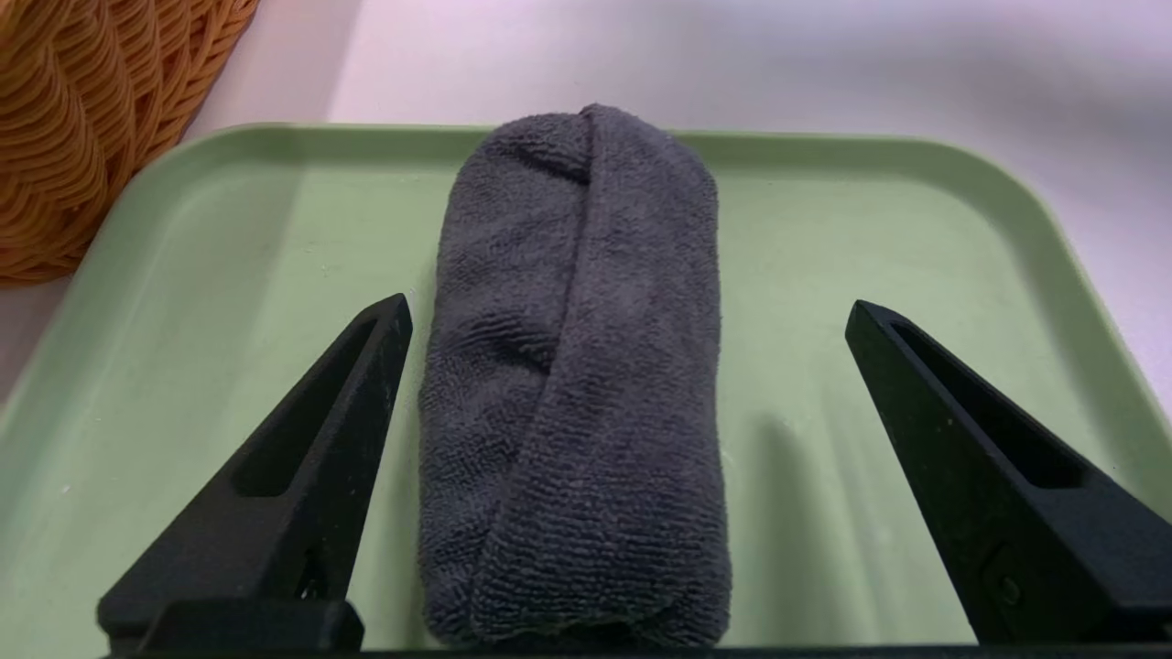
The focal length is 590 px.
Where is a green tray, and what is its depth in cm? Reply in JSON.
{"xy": [270, 230], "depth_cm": 17.8}
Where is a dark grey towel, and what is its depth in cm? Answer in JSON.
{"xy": [575, 536], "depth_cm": 9.0}
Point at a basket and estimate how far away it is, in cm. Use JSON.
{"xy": [112, 62], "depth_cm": 14.8}
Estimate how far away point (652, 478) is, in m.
0.095
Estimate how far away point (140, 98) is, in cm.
17.4
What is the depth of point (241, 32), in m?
0.233
